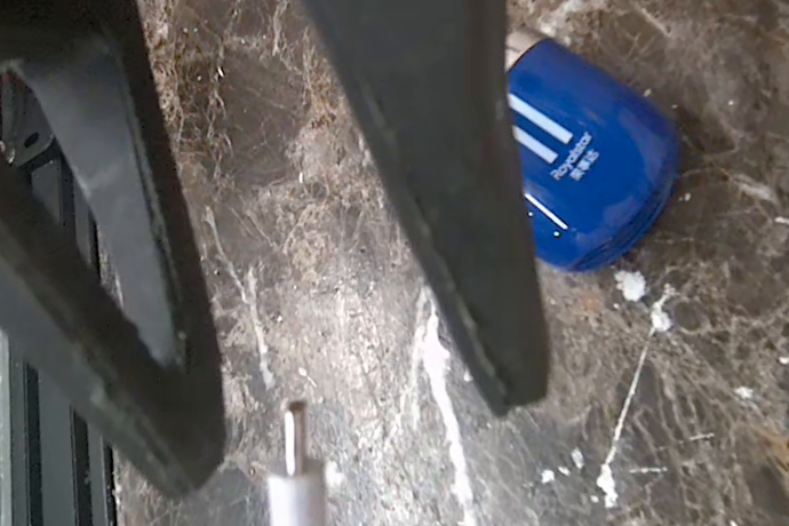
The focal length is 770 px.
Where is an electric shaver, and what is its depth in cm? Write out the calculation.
Position in the image: (599, 169)
Opposite edges: (583, 58), (617, 261)
Apparent size = sqrt((617 - 583)^2 + (261 - 58)^2) = 206 px
Physical size: about 5.8 cm
Depth = focal length * physical size / apparent size = 770 * 5.8 / 206 = 21.7 cm
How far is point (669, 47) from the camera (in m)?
0.25
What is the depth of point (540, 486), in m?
0.23
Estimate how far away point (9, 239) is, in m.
0.08
